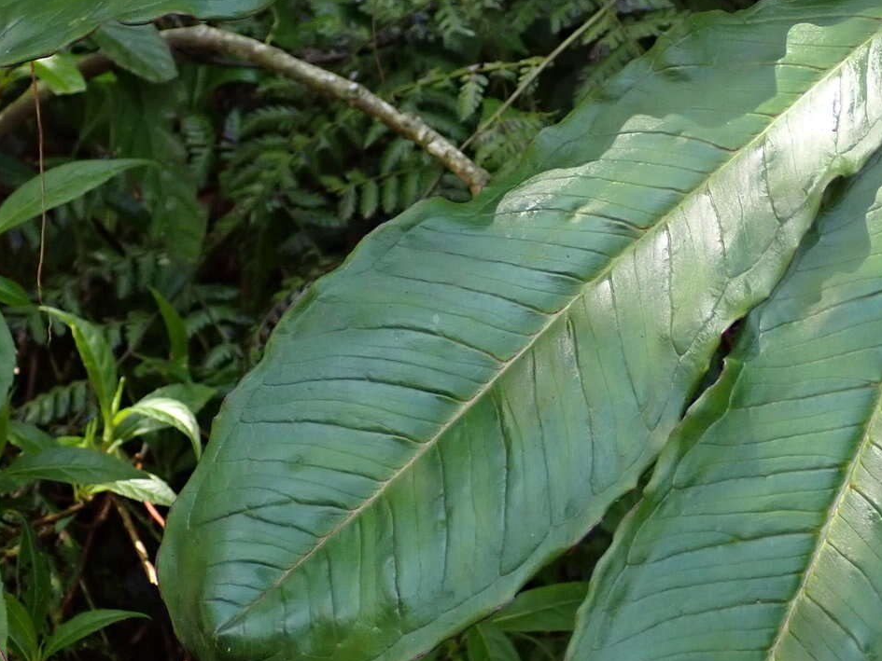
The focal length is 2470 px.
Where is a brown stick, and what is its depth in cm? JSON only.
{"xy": [274, 67], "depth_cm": 95.5}
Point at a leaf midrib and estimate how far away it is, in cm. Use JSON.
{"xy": [595, 283], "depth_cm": 68.0}
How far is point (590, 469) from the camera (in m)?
0.651
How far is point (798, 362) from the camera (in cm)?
67.0
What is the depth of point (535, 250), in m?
0.685
